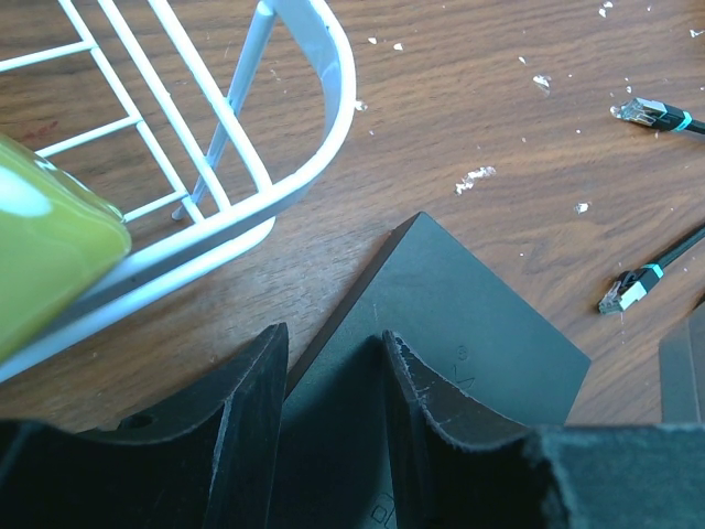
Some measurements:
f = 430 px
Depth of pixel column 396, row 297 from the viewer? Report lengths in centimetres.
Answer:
Maybe 15.4 cm.
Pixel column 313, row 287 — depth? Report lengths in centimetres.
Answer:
Approximately 17.4 cm.
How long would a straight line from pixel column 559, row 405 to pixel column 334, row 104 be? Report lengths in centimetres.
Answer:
About 15.7 cm apart.
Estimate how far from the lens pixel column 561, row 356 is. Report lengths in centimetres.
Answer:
The camera is 17.5 cm from pixel column 561, row 356.
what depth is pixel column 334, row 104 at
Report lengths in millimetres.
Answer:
Close to 68 mm.
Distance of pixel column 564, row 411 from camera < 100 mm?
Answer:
No
